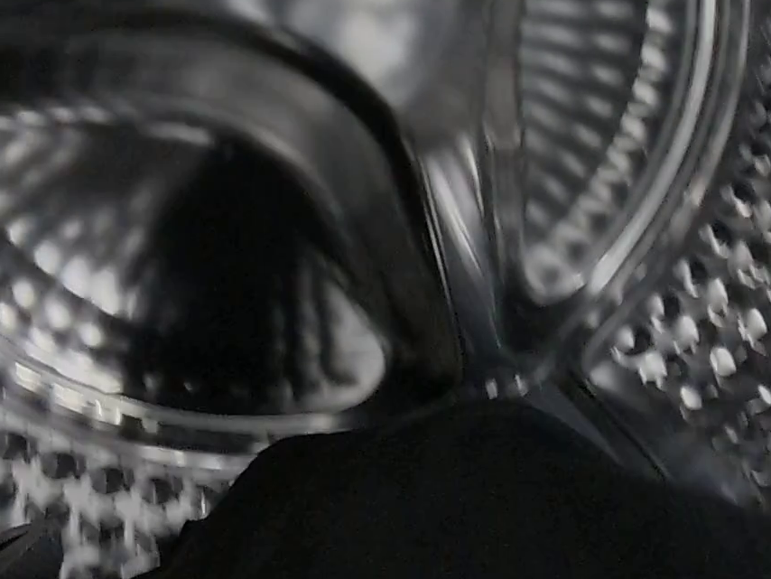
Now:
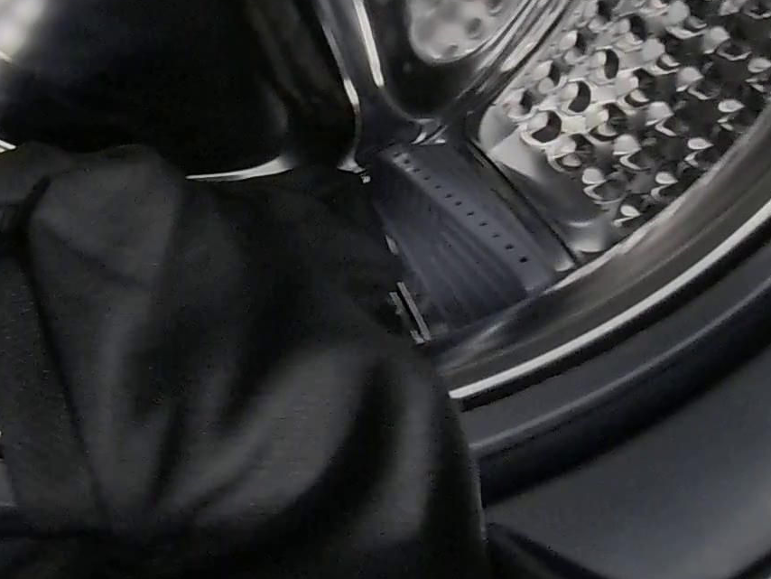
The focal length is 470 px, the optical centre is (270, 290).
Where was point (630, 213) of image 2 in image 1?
[762, 478]
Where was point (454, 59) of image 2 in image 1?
[561, 294]
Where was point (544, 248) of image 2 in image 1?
hidden
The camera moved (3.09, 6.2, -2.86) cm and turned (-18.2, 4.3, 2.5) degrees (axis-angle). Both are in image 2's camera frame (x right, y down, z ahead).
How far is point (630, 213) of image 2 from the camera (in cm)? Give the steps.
Same point in image 1: (762, 478)
Lens distortion: too large to triangulate
Depth ≈ 20.0 cm
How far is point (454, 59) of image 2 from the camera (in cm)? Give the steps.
Same point in image 1: (561, 294)
Lens distortion: too large to triangulate
Depth ≈ 27.2 cm
